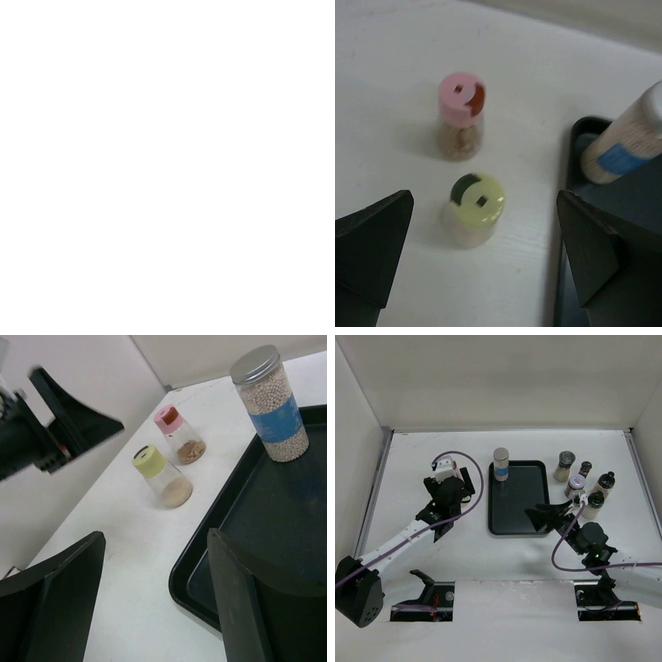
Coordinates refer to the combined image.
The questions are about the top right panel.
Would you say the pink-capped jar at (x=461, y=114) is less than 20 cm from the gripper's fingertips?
yes
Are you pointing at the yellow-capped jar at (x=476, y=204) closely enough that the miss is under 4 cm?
no
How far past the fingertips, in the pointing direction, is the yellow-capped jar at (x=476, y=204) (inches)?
1.4 in
